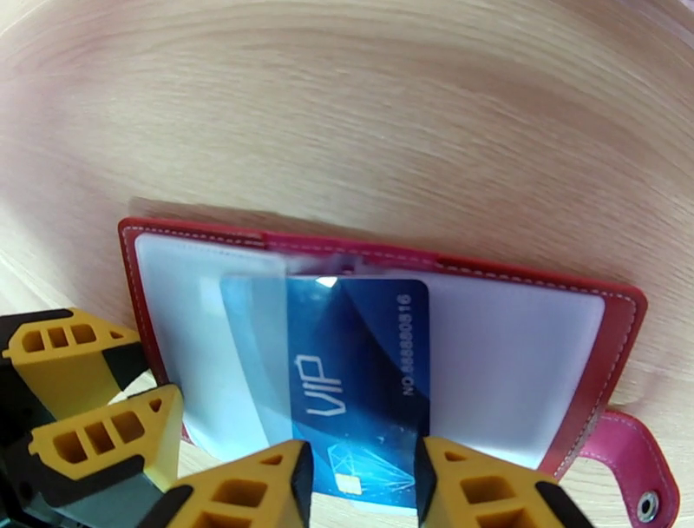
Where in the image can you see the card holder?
(511, 346)

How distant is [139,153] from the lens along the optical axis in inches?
3.82

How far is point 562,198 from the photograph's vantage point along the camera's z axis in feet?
0.24

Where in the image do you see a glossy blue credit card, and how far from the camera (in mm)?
[363,346], 88 mm

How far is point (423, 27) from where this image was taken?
0.07 meters

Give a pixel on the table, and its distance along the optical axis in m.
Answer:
[391, 114], 0.076 m

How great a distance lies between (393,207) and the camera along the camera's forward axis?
84mm

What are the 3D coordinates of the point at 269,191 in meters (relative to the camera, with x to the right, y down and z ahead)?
(-0.023, -0.021, 0.090)

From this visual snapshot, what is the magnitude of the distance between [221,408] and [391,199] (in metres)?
0.09

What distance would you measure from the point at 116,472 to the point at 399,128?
4.61 inches

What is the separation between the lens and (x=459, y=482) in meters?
0.07

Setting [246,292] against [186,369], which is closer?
[246,292]

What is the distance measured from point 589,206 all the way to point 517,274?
2.4 cm

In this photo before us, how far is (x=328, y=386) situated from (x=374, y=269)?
3.5cm

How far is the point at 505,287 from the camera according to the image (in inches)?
3.06

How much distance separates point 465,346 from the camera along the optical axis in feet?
0.28

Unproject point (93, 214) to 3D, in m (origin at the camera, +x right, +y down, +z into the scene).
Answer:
(-0.105, -0.023, 0.113)

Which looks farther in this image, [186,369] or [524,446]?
[186,369]

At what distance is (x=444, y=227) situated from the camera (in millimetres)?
82
